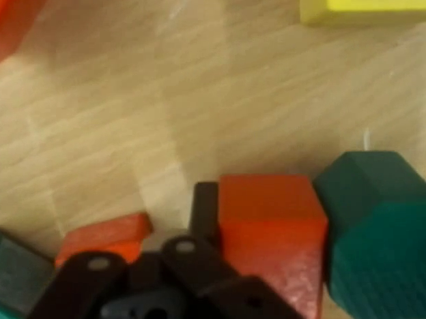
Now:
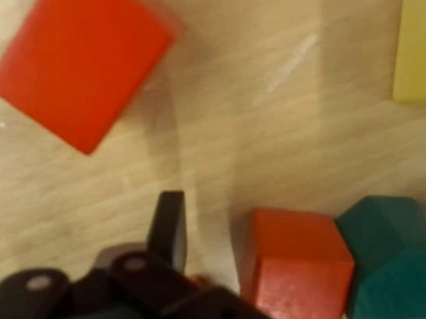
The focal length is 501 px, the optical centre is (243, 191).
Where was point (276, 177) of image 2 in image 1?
[188, 111]
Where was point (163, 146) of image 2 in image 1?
[66, 81]
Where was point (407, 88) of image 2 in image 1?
[308, 7]
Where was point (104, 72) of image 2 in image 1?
out of view
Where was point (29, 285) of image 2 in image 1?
on the gripper
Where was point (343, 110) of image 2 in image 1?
[251, 36]
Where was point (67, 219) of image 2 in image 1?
out of view
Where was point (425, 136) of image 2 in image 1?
[338, 61]
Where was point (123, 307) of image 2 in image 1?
on the gripper
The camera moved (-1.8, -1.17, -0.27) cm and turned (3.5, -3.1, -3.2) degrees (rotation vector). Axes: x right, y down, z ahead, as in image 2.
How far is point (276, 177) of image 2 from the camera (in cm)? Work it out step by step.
Same point in image 1: (188, 111)
Lens distortion: small
Without the rotation = (188, 111) rotated by (-3.5, 3.1, 3.2) degrees = (219, 140)
Shift in x = 219 − 276 = -57 px
Pixels from centre = 219 − 243 = -24 px
Depth = (focal length × move right − pixels from centre × move ahead) ÷ shift = (501 × (-1.8) − (-24) × (-0.27)) ÷ (-57) = (-901.8 − 6.48) ÷ (-57) = -908.28 ÷ (-57) = 15.9 cm
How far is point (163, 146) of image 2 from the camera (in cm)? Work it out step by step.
Same point in image 1: (66, 81)
Lens distortion: small
Without the rotation = (66, 81) rotated by (-3.5, 3.1, 3.2) degrees = (103, 106)
Shift in x = 103 − 163 = -60 px
Pixels from centre = 103 − 243 = -140 px
Depth = (focal length × move right − pixels from centre × move ahead) ÷ shift = (501 × (-1.8) − (-140) × (-0.27)) ÷ (-60) = (-901.8 − 37.8) ÷ (-60) = -939.6 ÷ (-60) = 15.7 cm
